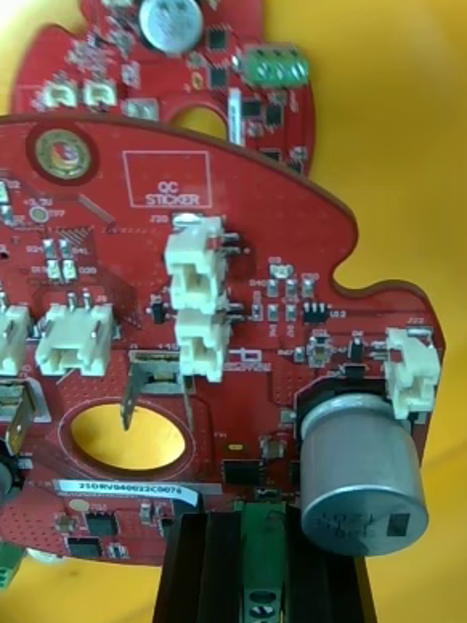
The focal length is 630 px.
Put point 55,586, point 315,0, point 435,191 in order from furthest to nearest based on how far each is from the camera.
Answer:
point 55,586
point 435,191
point 315,0

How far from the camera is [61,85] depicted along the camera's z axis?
0.570ft

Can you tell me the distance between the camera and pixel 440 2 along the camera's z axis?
174 mm

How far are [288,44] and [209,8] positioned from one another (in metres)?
0.025

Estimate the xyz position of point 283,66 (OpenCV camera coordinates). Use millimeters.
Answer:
(14, -68, 168)

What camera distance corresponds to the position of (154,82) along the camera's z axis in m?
0.177

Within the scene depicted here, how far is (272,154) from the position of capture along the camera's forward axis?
0.634ft

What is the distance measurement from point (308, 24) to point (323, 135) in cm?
3.4

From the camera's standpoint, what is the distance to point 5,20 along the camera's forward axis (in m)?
0.177

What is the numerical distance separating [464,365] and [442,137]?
0.291ft

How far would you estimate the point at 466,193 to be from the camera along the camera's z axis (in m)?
0.203

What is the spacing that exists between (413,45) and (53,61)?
0.347 ft

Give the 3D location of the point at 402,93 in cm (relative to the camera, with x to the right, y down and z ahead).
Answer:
(5.2, -6.8, 18.7)

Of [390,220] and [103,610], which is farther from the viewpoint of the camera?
[103,610]

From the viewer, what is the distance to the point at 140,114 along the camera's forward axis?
0.592ft

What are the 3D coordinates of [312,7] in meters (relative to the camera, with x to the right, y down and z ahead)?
(0.023, -0.089, 0.175)

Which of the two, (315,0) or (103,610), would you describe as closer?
(315,0)

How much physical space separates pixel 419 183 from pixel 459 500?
12.0cm

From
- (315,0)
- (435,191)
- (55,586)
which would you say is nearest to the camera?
(315,0)

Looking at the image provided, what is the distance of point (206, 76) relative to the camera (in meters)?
0.179

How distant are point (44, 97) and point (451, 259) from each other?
14.2 cm

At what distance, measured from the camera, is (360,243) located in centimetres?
21.2
